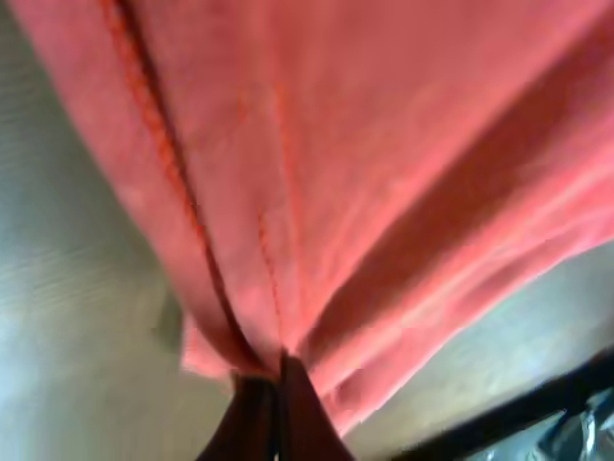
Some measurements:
### Pixel (296, 76) closer than pixel (553, 296)?
a. No
b. Yes
b

### Give me the direct distance from pixel (157, 393) to pixel (110, 156).
a. 6 centimetres
b. 15 centimetres
c. 9 centimetres
c

### I want to know how far pixel (470, 379) is from the camera.
a. 25 centimetres
b. 12 centimetres
a

### Give the 3D distance separating pixel (296, 76) and pixel (259, 410).
a. 10 centimetres
b. 7 centimetres
b

### What's the 3D distance pixel (470, 379) to pixel (147, 158)?
a. 23 centimetres
b. 44 centimetres
a

### what depth is pixel (110, 156) at
a. 17 centimetres
b. 4 centimetres
c. 8 centimetres
c

